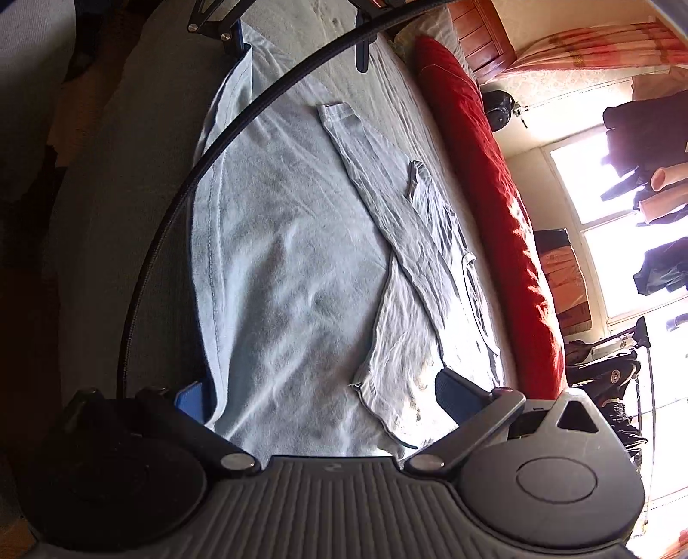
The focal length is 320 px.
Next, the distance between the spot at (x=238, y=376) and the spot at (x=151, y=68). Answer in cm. 20.3 cm
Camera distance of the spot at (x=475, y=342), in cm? 42.2 cm
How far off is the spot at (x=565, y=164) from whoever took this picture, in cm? 202.5 cm
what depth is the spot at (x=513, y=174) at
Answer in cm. 223.8 cm
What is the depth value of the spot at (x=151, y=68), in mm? 146 mm
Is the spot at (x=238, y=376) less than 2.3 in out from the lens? no
